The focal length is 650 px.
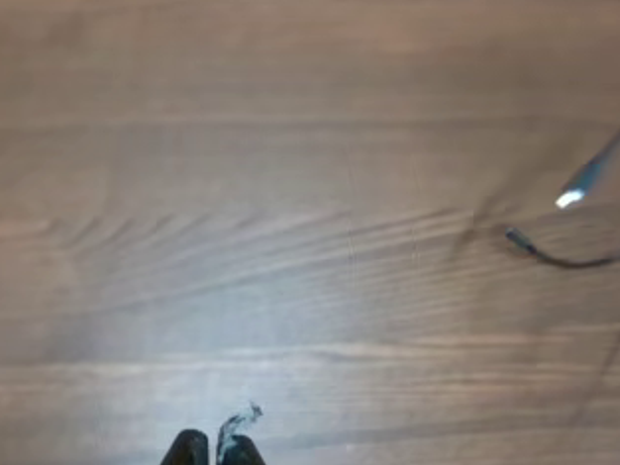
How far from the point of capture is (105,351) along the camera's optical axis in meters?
0.499

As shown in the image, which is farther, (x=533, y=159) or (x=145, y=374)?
(x=533, y=159)

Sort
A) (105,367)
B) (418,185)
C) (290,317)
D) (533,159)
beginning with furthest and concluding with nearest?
1. (533,159)
2. (418,185)
3. (290,317)
4. (105,367)

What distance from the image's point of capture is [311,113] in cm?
62.6

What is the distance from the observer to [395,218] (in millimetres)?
614

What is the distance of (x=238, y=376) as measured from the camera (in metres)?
0.524

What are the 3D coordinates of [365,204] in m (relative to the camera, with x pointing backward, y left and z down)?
(-0.609, -0.049, -0.026)

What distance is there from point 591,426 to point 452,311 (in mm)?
156

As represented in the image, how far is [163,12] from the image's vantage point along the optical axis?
2.019 feet

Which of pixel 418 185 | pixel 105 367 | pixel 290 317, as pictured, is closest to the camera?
pixel 105 367

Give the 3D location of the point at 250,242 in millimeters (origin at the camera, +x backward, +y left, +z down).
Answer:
(-565, 54, 9)

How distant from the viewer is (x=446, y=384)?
57.5cm

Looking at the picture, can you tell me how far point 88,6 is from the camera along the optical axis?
594mm

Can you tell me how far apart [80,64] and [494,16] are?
0.444 metres

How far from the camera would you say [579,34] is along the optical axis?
75.5cm

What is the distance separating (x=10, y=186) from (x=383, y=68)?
0.379 m

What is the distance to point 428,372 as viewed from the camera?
22.58 inches

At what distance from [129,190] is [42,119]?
102 mm

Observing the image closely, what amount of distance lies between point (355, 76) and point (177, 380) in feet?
1.134

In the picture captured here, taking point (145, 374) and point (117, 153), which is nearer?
point (145, 374)

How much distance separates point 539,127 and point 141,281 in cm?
43.6

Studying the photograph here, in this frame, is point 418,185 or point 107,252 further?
point 418,185

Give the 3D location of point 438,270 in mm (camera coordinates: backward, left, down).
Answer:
(-609, -115, 34)
